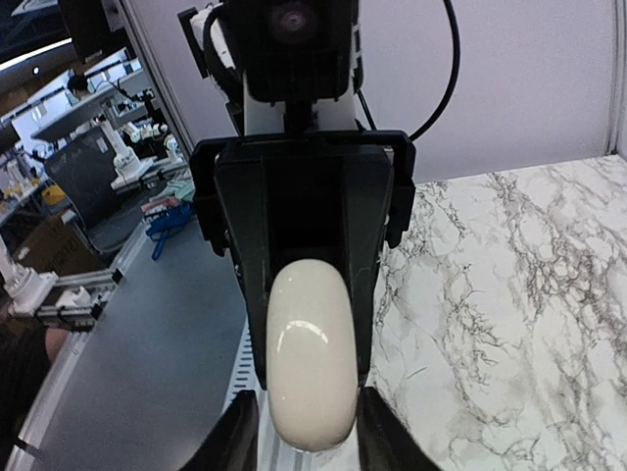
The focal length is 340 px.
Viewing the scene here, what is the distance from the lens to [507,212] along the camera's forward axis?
522 millimetres

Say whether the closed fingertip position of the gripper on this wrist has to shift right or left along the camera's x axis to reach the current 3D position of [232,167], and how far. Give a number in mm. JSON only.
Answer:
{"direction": "left", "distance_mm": 29}

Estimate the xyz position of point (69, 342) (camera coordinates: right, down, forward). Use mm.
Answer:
(-512, 238, 582)

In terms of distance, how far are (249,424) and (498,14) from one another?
0.734 m

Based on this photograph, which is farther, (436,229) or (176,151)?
(176,151)

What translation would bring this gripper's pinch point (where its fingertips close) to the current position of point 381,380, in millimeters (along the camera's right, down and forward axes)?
(90, 124, 278)

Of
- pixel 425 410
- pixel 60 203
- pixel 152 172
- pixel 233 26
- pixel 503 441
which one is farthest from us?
pixel 60 203

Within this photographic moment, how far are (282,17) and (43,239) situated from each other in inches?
101.67

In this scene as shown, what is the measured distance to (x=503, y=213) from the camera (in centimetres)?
52.4

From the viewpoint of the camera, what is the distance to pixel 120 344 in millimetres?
541

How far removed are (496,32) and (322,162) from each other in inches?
25.16

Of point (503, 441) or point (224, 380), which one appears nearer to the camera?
point (503, 441)

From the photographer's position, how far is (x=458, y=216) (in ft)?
1.821

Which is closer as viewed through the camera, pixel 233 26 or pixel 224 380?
pixel 233 26

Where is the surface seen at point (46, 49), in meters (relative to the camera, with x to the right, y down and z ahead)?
(-3.377, -2.392, 3.039)

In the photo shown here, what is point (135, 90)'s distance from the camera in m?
0.748

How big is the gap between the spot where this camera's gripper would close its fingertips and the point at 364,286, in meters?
0.041

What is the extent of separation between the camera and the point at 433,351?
0.379 metres

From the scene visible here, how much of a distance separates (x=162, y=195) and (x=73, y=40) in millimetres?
485

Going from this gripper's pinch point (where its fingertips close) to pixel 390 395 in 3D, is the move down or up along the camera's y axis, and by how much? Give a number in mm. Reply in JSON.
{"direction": "down", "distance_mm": 137}

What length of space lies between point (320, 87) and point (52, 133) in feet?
3.362

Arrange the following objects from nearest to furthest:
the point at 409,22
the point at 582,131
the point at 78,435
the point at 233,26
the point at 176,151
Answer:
the point at 233,26, the point at 78,435, the point at 409,22, the point at 582,131, the point at 176,151

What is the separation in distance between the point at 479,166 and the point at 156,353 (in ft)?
2.493

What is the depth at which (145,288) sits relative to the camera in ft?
2.150

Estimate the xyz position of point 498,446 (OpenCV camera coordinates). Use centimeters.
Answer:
(20.1, 22.2, 26.2)

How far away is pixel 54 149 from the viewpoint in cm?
181.2

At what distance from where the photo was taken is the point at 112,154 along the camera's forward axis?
197.4cm
